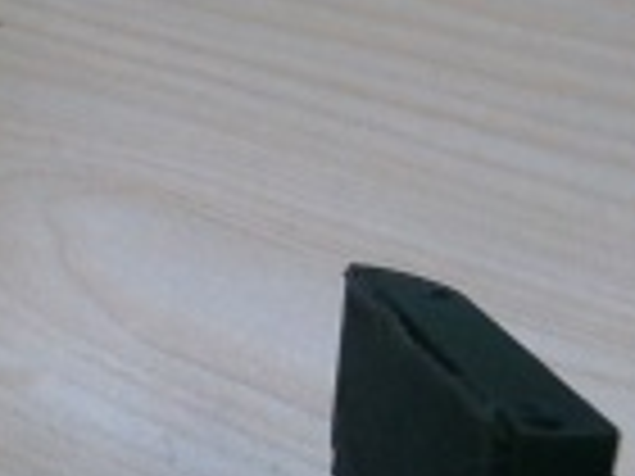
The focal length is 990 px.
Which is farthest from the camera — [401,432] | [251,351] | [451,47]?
[451,47]

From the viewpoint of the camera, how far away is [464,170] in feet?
0.642

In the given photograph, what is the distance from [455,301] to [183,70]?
0.123 meters

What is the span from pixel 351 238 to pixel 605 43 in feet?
0.249

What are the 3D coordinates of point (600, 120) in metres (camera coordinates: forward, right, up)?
(0.208, 0.052, 0.022)

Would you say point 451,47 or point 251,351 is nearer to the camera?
point 251,351

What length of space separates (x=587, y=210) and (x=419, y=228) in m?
0.030

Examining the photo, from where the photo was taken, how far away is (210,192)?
184 millimetres

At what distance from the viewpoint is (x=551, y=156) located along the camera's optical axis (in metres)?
0.200

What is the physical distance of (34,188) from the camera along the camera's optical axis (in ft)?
0.590

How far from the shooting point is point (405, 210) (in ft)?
0.615

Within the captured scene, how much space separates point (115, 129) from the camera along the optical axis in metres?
0.191

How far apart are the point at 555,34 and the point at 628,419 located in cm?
8.9

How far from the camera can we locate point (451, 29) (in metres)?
0.220

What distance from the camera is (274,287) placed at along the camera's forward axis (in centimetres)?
17.3

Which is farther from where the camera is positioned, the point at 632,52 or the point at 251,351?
the point at 632,52

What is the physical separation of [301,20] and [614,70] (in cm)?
6.2

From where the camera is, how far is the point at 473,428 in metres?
0.077

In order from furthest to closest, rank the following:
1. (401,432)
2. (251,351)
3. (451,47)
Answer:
(451,47)
(251,351)
(401,432)

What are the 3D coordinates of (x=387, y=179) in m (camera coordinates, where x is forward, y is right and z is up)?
(0.192, 0.012, 0.011)

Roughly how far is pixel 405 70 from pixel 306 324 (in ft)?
0.218

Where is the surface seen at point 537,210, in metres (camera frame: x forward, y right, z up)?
(0.191, 0.037, 0.005)
